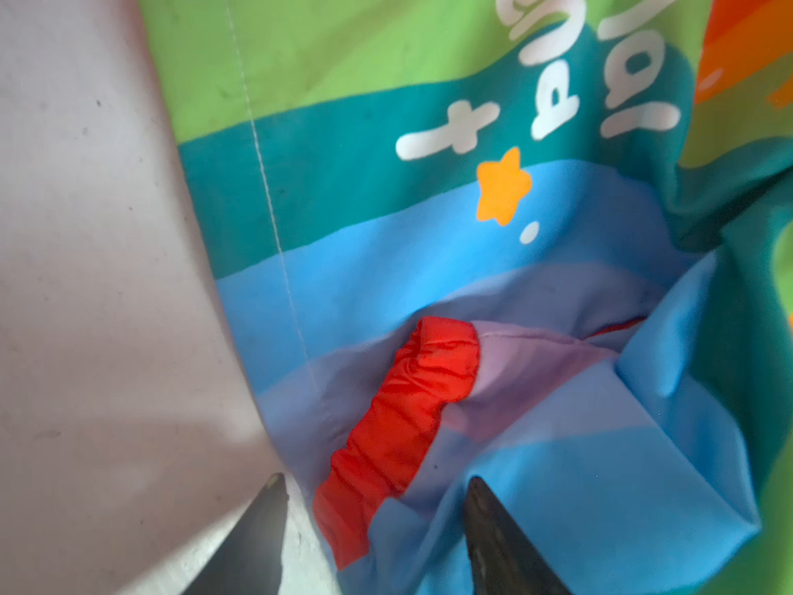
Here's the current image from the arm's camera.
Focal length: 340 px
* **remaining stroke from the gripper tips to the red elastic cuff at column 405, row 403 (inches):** 0.8
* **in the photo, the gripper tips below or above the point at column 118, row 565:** above
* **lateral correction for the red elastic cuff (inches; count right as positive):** +0.4
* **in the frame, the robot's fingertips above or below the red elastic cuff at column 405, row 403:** below
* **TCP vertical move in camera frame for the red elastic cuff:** up
